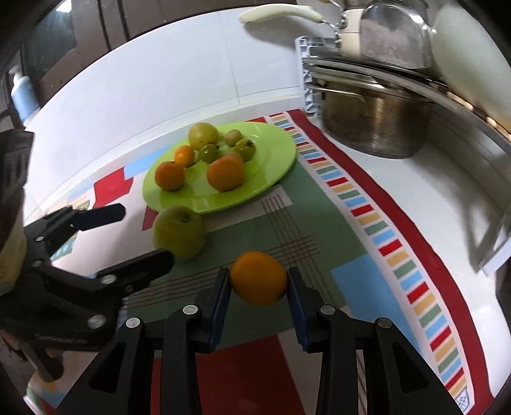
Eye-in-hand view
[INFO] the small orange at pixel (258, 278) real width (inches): 1.3
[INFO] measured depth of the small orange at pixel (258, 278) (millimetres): 105
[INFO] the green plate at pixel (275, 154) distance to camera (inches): 9.5
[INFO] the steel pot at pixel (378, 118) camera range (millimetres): 194
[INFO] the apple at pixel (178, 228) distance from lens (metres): 0.148
